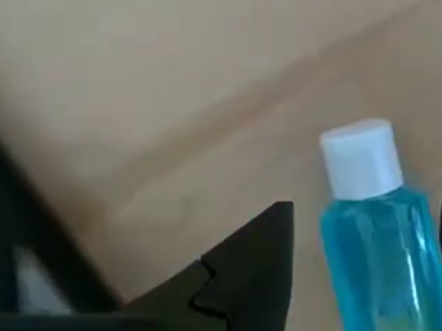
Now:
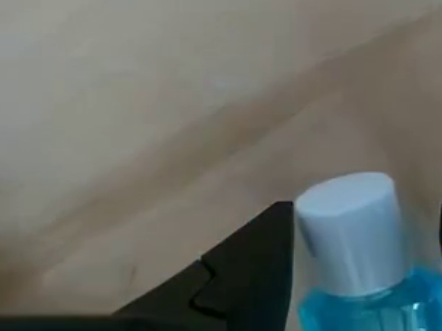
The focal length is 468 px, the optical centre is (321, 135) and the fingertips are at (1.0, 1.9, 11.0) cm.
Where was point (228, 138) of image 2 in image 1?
[258, 103]
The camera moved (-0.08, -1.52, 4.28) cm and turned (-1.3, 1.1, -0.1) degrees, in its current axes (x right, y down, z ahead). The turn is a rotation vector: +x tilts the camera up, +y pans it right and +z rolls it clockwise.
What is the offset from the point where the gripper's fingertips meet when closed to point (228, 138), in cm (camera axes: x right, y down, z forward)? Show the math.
Match in image 1: (258, 103)
Lens distortion: small
Corrected for the turn = (258, 103) rotated by (1.3, -1.1, 0.1) degrees = (249, 92)
Shift in y = 92 - 138 = -46 px
Pixels from centre = 92 - 135 = -43 px
Depth = (focal length * move down - pixels from centre * move ahead) / shift = (468 * (-1.52) - (-43) * 4.28) / (-46) = (-711.36 - (-184.04)) / (-46) = -527.32 / (-46) = 11.5 cm
Right of the camera = (x - centre x) * depth / focal length = (228 - 321) * 11.5 / 468 = -2.3 cm
Down from the camera = (y - centre y) * depth / focal length = (138 - 135) * 11.5 / 468 = 0.1 cm
Offset = (right, down, depth) - fingertips = (-2.3, 0.1, 11.5) - (1.0, 1.9, 11.0) = (-3.3, -1.8, 0.5) cm
Between the fingers? maybe
